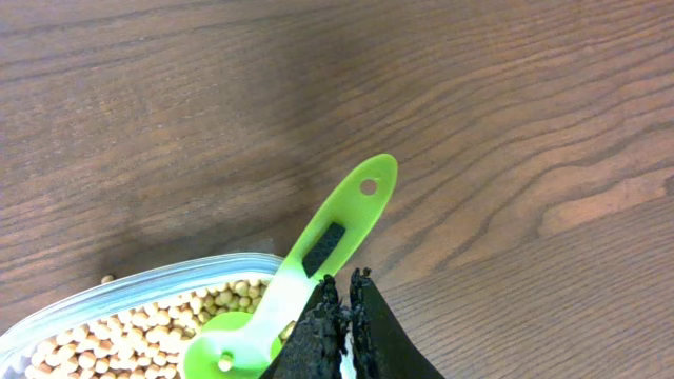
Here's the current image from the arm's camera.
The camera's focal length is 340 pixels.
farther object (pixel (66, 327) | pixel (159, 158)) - pixel (159, 158)
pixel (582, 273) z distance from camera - 24 cm
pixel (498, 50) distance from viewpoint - 24 cm
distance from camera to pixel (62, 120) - 21 cm
